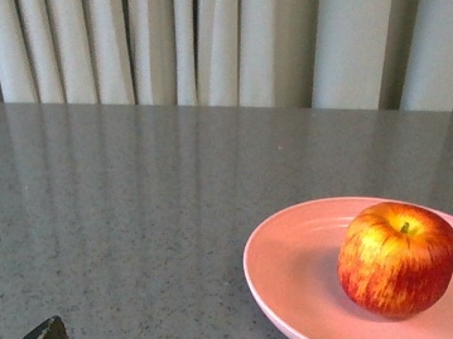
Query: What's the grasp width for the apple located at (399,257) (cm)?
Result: 6.7 cm
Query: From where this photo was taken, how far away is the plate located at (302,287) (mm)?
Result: 352 mm
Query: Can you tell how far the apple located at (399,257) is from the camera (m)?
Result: 0.291 m
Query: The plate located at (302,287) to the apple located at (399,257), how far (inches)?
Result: 3.2 in
